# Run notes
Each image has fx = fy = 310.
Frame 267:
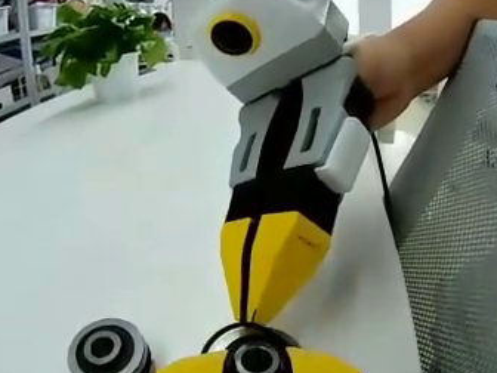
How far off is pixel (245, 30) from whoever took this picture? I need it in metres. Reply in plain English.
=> Measured from the camera, pixel (245, 30) is 0.145 metres away.
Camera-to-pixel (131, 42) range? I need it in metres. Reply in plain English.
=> The z-distance from the camera to pixel (131, 42) is 0.721 metres.
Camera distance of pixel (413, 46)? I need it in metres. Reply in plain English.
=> In camera coordinates, pixel (413, 46) has a depth of 0.196 metres.
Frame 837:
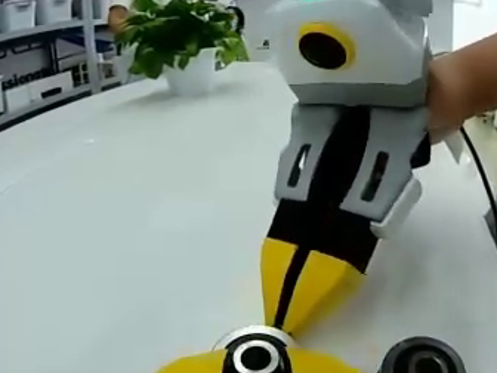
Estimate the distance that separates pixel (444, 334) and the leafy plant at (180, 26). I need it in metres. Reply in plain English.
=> The vector from pixel (444, 334) to the leafy plant at (180, 26) has a length of 0.802 metres.
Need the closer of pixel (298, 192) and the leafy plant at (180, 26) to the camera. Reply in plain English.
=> Of the two, pixel (298, 192) and the leafy plant at (180, 26), the one nearest the camera is pixel (298, 192).
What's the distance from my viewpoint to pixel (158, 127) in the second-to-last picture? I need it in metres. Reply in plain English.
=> Along the camera's viewing axis, pixel (158, 127) in the second-to-last picture is 0.504 metres out.
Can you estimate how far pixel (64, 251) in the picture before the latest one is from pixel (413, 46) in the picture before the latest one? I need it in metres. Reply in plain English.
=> distance from pixel (413, 46) in the picture before the latest one to pixel (64, 251) in the picture before the latest one is roughly 0.318 metres
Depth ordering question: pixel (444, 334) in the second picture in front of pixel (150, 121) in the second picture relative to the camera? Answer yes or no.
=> yes
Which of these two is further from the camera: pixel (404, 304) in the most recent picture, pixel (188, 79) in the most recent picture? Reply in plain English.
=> Between pixel (404, 304) in the most recent picture and pixel (188, 79) in the most recent picture, the object deeper in the scene is pixel (188, 79) in the most recent picture.
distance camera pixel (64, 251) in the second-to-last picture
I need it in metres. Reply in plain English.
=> Pixel (64, 251) in the second-to-last picture lies at roughly 0.222 metres from the camera.
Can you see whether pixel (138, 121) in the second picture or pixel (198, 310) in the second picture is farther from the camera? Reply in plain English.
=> When pixel (138, 121) in the second picture and pixel (198, 310) in the second picture are compared by camera distance, the farther is pixel (138, 121) in the second picture.
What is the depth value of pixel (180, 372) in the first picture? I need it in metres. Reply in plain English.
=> Pixel (180, 372) in the first picture lies at roughly 0.082 metres from the camera.
